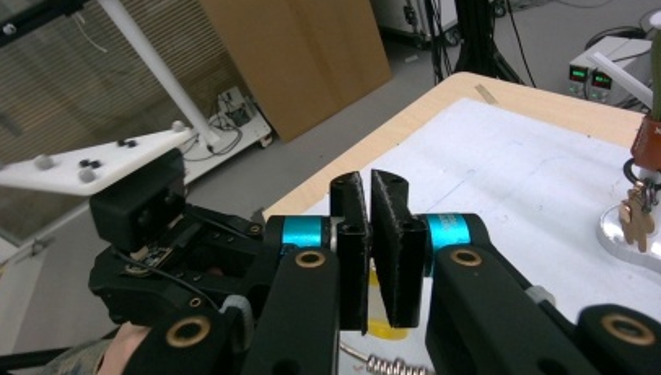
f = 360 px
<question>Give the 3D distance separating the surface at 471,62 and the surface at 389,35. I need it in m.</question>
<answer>1.191</answer>
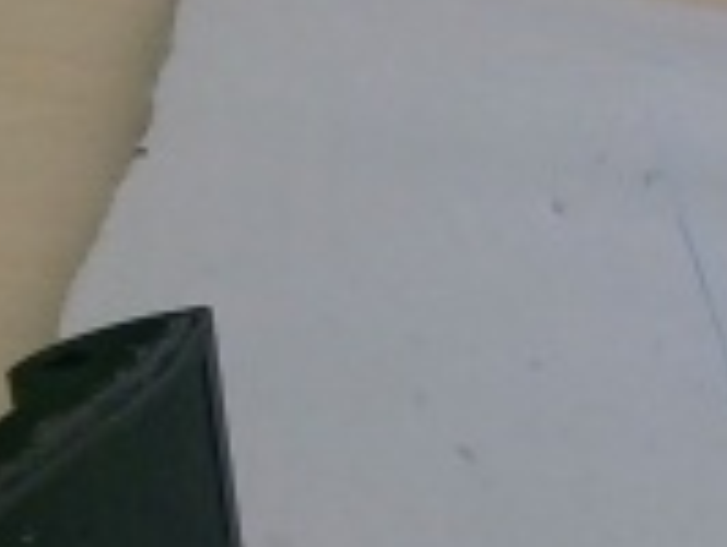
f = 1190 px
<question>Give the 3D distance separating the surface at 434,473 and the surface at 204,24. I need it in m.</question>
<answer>0.172</answer>
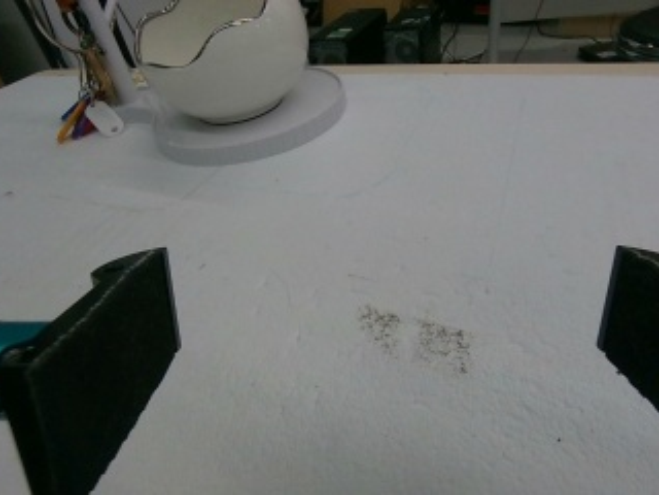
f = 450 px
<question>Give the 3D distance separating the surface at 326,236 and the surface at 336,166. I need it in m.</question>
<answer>0.076</answer>
